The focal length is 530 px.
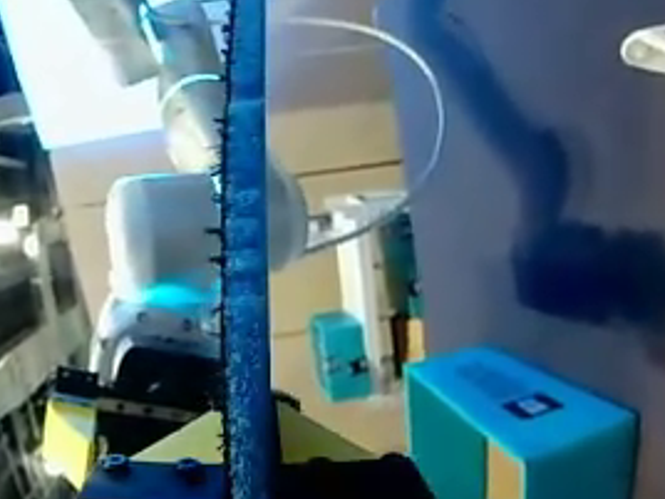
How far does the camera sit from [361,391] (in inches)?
77.01

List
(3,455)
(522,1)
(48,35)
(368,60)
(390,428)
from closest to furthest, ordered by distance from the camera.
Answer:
(522,1) < (48,35) < (368,60) < (390,428) < (3,455)

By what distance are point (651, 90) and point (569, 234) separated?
205 millimetres

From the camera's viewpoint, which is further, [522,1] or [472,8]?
[472,8]

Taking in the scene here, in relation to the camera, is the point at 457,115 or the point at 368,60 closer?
the point at 457,115

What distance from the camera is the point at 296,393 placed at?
2.699m

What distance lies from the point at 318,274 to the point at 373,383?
70.8cm

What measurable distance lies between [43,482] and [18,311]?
212.5cm

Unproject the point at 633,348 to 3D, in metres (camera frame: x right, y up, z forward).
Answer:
(0.300, -0.101, 0.451)

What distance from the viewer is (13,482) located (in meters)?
4.576

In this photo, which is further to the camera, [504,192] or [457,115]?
[457,115]

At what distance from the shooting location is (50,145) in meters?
1.748

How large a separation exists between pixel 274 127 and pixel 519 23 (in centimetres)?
178.7

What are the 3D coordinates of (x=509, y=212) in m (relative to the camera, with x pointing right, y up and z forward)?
(0.238, 0.046, 0.673)

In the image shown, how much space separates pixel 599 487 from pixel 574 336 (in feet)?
0.597

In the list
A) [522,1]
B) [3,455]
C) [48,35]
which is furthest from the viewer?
[3,455]

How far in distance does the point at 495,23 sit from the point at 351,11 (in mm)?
1738

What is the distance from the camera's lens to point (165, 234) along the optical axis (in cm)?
41.5

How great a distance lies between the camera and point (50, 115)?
1.674 metres

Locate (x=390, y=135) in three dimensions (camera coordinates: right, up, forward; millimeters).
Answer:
(274, 516, 2357)

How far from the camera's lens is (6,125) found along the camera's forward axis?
490.7 cm

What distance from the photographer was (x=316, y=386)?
2702 mm

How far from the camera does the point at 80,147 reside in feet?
6.860
